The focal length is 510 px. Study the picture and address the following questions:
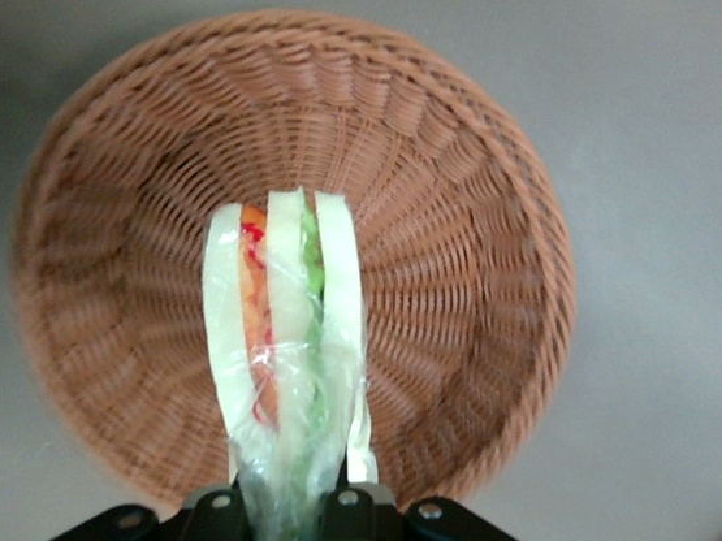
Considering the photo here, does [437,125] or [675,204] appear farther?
[675,204]

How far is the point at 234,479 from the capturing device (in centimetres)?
12.2

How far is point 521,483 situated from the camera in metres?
0.353

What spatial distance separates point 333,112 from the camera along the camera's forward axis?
27.4 cm

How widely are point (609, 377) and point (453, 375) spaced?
109mm

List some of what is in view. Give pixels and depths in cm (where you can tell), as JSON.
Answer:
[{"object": "reddish-brown wicker basket", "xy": [470, 228], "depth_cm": 29.2}, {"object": "clear-wrapped sandwich", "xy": [285, 360]}]

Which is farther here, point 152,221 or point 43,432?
point 43,432

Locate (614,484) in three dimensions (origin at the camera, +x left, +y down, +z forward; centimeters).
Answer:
(-18.2, 15.4, 35.2)

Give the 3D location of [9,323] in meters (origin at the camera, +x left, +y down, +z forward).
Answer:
(0.227, 0.034, 0.326)

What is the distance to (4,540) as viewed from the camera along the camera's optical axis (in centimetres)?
37.3

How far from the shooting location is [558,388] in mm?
333

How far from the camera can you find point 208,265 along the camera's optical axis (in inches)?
5.28

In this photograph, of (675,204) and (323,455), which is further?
(675,204)

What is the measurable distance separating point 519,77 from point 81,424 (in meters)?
0.317

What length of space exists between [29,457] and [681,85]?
482 mm

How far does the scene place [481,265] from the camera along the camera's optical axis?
0.982 feet

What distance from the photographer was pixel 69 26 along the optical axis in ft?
0.919

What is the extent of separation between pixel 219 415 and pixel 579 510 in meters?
0.267
